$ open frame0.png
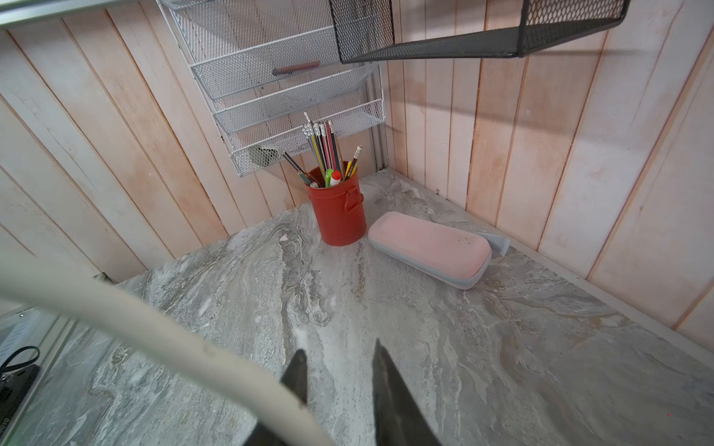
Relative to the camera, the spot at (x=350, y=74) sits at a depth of 0.497 m.
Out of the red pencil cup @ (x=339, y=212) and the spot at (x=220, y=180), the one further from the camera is the spot at (x=220, y=180).
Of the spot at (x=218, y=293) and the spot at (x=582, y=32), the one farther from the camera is the spot at (x=218, y=293).
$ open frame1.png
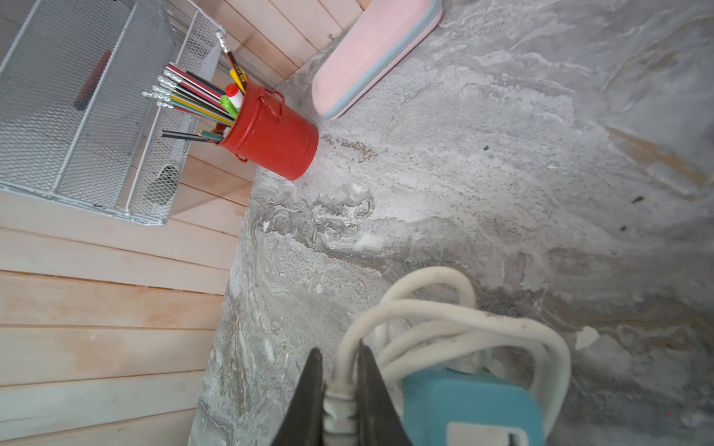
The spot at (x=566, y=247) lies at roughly 0.153 m from the camera.
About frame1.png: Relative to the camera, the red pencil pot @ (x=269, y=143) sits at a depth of 0.321 m.
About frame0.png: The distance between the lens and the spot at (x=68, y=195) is 0.446 m.
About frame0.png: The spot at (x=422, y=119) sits 0.522 m from the camera.
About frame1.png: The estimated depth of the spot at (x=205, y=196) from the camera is 0.491 m.
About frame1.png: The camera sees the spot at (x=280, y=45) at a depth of 0.473 m.
